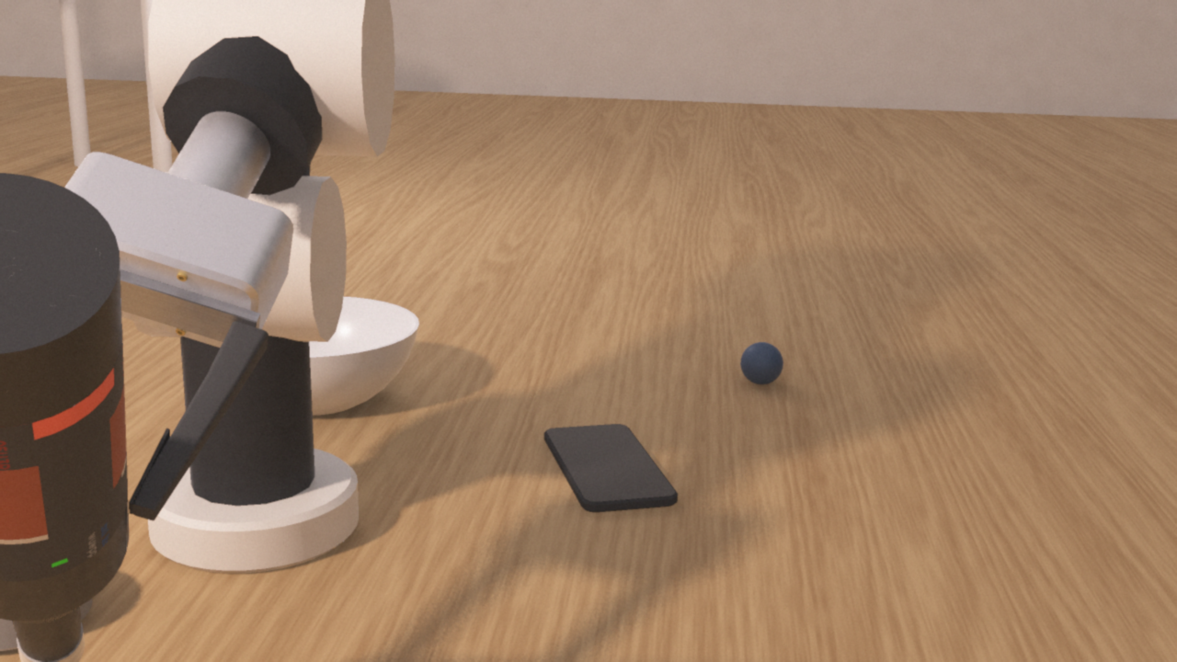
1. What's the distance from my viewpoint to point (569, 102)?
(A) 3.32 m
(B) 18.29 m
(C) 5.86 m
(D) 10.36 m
(A) 3.32 m
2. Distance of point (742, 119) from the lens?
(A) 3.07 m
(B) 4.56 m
(A) 3.07 m
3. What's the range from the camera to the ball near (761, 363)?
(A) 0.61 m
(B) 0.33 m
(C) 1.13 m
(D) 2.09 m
(C) 1.13 m
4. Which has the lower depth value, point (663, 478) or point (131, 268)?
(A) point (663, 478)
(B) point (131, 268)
(B) point (131, 268)
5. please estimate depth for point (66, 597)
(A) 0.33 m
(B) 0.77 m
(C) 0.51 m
(C) 0.51 m
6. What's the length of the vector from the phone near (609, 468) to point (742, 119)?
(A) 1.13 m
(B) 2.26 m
(B) 2.26 m
